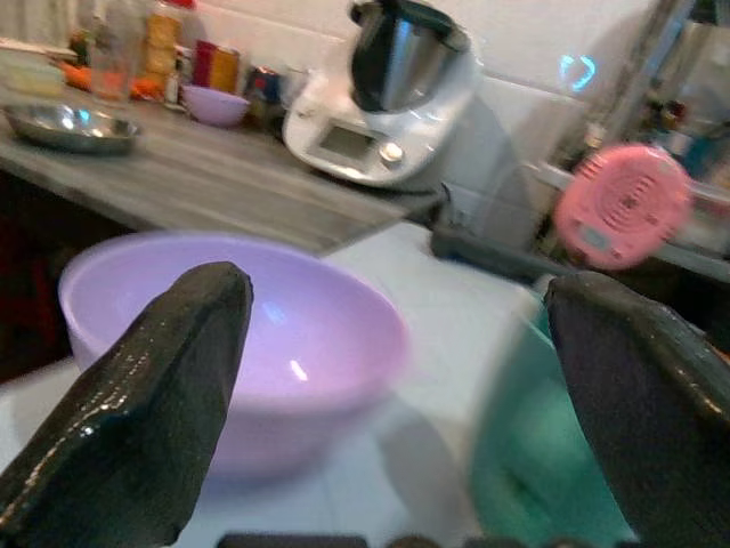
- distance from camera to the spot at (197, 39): 120 cm
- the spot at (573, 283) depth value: 9 cm
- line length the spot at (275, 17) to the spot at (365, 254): 87 cm
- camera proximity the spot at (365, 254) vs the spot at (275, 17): The spot at (365, 254)
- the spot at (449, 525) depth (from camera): 20 cm
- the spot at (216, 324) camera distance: 8 cm
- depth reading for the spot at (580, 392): 9 cm
